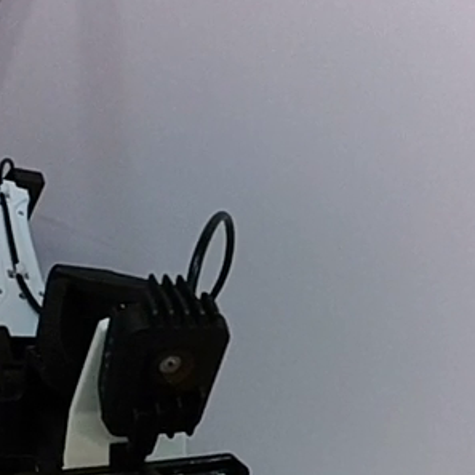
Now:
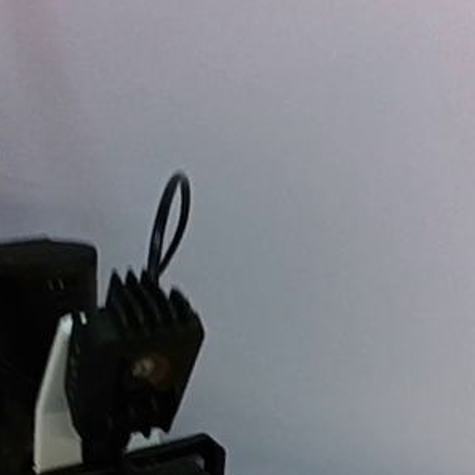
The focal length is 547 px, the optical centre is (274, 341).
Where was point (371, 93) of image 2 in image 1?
[403, 198]
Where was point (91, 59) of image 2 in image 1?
[152, 122]
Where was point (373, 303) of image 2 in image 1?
[375, 395]
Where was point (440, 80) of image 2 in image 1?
[467, 195]
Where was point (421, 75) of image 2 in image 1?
[450, 188]
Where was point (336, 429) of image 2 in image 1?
out of view
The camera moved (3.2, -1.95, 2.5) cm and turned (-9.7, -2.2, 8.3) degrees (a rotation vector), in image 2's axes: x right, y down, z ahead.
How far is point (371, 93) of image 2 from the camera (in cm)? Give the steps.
Same point in image 1: (403, 198)
Lens distortion: too large to triangulate
Depth ~ 47.3 cm
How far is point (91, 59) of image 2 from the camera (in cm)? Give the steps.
Same point in image 1: (152, 122)
Lens distortion: too large to triangulate
Depth ~ 45.3 cm
